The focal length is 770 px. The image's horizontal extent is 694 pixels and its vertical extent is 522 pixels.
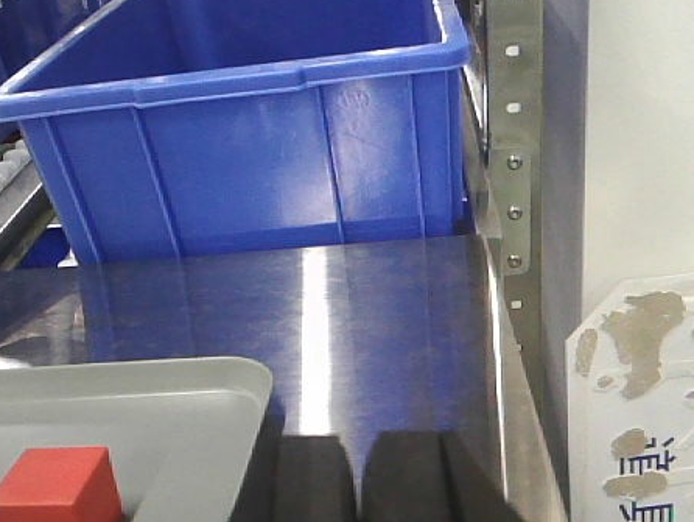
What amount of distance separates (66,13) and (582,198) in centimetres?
83.6

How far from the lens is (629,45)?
0.75m

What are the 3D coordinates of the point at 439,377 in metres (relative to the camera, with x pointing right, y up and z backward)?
(0.050, -0.063, -0.416)

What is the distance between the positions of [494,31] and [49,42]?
2.346 feet

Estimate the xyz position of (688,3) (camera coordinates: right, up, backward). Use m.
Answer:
(0.321, 0.242, -0.733)

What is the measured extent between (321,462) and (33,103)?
56.0 centimetres

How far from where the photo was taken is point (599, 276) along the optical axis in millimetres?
839

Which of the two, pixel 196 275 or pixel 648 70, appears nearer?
pixel 196 275

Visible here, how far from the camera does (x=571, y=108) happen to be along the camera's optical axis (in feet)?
2.62

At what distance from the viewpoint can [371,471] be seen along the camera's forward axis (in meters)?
0.10

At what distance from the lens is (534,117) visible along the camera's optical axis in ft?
2.38

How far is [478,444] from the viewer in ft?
1.19

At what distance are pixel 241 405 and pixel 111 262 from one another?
31.0cm

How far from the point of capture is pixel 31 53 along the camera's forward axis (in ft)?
3.55

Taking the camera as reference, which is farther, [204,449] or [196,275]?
[196,275]

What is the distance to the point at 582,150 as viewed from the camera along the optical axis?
2.574ft

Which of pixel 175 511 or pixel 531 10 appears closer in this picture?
pixel 175 511
